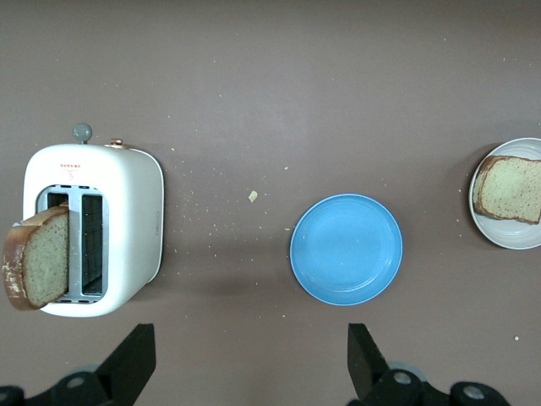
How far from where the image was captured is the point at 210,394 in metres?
0.608

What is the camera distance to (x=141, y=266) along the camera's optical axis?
0.471 m

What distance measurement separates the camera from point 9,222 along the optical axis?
1.825 ft

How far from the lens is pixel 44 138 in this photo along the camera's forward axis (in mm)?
545

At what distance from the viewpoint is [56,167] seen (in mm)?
394

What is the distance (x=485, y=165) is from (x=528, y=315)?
12.40 inches

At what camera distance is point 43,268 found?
36.8cm

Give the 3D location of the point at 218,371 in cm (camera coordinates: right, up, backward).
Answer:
(-10.1, -30.6, -60.4)

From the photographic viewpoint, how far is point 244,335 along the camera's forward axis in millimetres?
599

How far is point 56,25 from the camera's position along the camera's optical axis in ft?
1.731

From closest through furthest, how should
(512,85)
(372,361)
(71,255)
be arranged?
1. (372,361)
2. (71,255)
3. (512,85)

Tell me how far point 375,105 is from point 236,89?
243 millimetres

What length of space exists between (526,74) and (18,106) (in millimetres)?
874

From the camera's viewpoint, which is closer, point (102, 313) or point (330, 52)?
point (102, 313)

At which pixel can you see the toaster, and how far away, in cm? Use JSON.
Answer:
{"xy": [127, 227], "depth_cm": 41.5}

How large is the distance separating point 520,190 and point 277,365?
1.746 feet

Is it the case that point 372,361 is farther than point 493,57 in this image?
No

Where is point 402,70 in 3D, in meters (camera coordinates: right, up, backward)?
(0.225, 0.236, -0.565)
